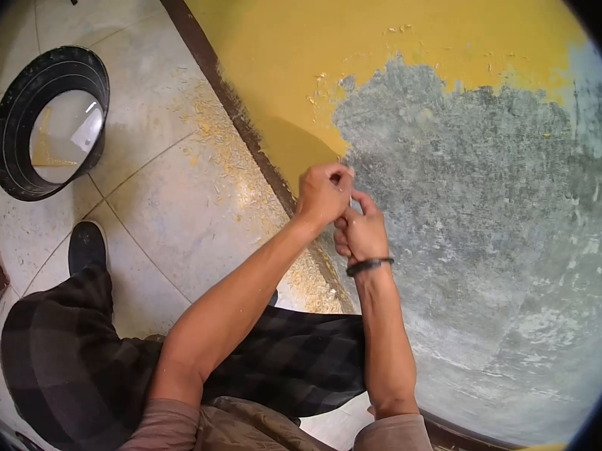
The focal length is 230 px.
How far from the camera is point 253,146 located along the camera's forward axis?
563mm

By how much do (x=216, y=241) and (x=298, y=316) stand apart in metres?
0.280

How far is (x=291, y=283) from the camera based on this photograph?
0.739 m

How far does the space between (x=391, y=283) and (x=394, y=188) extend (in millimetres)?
158

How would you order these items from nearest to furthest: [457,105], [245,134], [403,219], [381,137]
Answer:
[457,105] < [381,137] < [403,219] < [245,134]

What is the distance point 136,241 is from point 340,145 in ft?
1.590

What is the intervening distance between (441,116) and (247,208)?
50.9 cm

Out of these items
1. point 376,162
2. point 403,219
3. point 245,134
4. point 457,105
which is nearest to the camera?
point 457,105

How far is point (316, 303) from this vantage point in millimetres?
822

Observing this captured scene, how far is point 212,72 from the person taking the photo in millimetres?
449

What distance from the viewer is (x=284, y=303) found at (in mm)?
724

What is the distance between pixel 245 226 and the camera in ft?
2.019

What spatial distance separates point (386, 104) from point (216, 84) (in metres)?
0.425

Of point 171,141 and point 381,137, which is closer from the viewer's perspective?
point 381,137

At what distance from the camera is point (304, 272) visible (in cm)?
77.1

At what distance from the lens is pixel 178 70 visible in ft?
1.395

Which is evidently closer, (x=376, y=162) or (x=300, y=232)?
(x=300, y=232)

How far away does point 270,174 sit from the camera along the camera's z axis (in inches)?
23.81

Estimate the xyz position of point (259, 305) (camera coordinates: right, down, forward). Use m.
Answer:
(-0.051, 0.101, 0.277)

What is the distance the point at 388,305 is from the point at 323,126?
29.9cm

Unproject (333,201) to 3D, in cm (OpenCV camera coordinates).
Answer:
(4.5, -3.3, 31.7)

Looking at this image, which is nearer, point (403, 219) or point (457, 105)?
point (457, 105)

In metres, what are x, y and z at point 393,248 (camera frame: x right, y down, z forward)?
(0.191, 0.047, 0.451)
